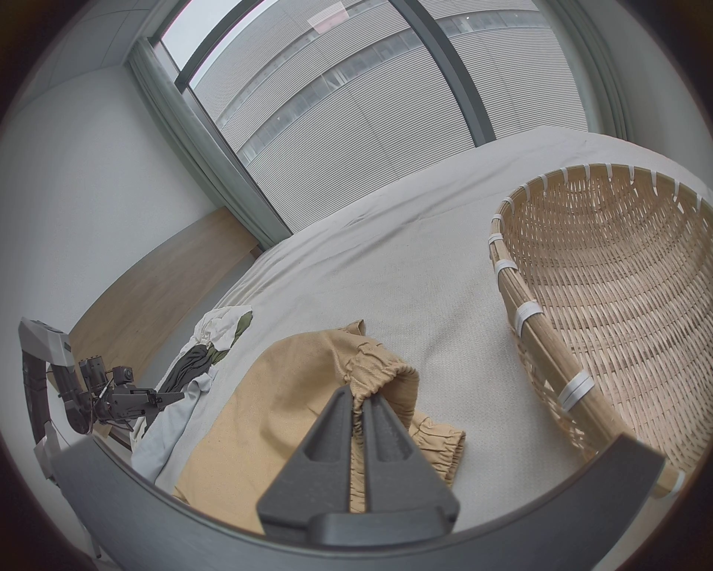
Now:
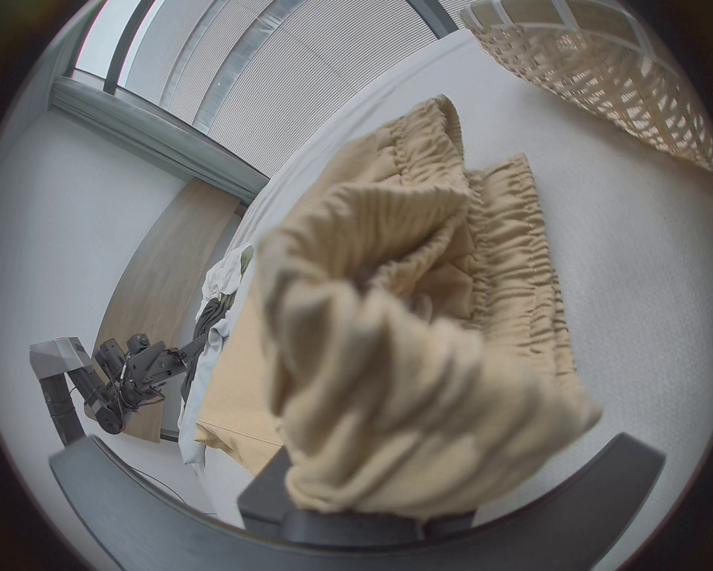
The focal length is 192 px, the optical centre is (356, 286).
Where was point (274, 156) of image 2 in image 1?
[303, 214]
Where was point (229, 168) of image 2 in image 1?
[258, 212]
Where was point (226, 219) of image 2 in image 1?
[239, 256]
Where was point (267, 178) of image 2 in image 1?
[289, 233]
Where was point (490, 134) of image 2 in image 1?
[465, 368]
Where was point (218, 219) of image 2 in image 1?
[232, 254]
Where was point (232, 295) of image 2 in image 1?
[220, 353]
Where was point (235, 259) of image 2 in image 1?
[233, 319]
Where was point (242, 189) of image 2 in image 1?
[263, 234]
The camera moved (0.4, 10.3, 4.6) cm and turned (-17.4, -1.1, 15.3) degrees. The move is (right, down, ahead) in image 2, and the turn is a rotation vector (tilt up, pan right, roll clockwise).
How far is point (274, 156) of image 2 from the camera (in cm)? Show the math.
Same point in image 1: (303, 214)
Lens distortion: too large to triangulate
Depth by eye: about 104.7 cm
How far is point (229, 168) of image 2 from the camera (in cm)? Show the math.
Same point in image 1: (258, 212)
Lens distortion: too large to triangulate
Depth by eye: about 97.5 cm
